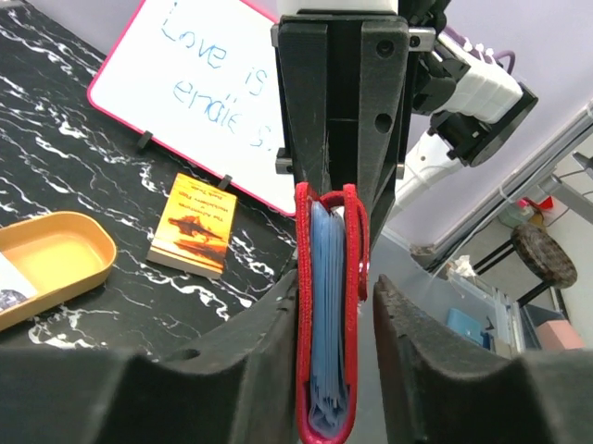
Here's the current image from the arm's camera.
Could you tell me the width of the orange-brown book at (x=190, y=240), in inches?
4.1 inches
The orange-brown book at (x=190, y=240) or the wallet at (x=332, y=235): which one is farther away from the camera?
the orange-brown book
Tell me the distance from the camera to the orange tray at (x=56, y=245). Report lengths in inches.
20.0 inches
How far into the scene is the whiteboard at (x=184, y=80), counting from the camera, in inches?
27.6 inches
